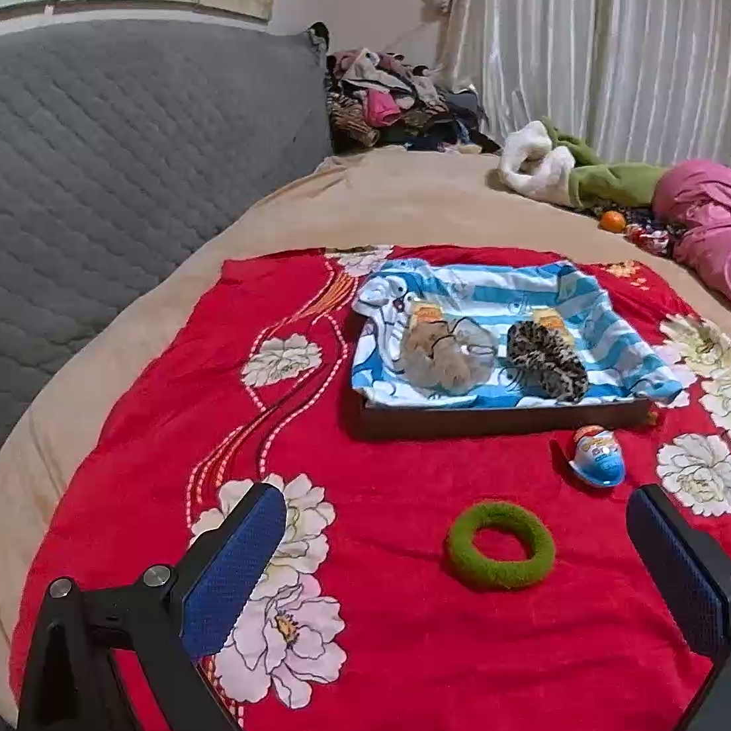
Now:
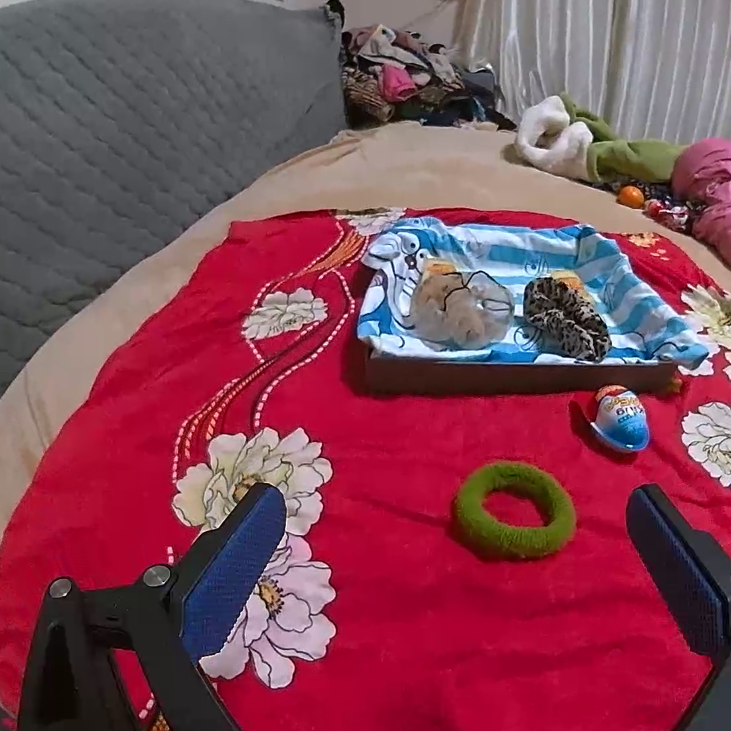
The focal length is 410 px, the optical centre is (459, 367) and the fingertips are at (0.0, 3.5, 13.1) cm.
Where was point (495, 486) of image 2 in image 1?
[482, 524]
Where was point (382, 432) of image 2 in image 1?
[378, 477]
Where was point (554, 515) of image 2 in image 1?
[536, 550]
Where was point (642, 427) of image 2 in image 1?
[617, 465]
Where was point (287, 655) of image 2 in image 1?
[304, 679]
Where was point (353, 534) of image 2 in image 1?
[357, 571]
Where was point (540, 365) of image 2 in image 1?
[522, 409]
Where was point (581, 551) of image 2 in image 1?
[561, 581]
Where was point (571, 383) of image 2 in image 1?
[552, 422]
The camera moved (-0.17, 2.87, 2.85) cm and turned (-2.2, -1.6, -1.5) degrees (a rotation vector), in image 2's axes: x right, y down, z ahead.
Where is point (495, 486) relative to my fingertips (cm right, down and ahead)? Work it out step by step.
Same point in image 1: (482, 524)
Lens distortion: too large to triangulate
Depth by eye ≈ 28.5 cm
Right of the camera ≈ 2.6 cm
Down from the camera ≈ 8.5 cm
From the fingertips = (right, down, depth) − fingertips = (2.6, 8.5, 28.5) − (0.0, 3.5, 13.1) = (2.6, 5.0, 15.4) cm
Between the fingers? no
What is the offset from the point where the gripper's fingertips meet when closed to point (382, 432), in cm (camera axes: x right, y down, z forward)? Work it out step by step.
Same point in image 1: (378, 477)
Lens distortion: too large to triangulate
Depth by eye ≈ 32.3 cm
Right of the camera ≈ -6.2 cm
Down from the camera ≈ 5.2 cm
From the fingertips = (right, down, depth) − fingertips = (-6.2, 5.2, 32.3) − (0.0, 3.5, 13.1) = (-6.2, 1.7, 19.2) cm
Between the fingers? no
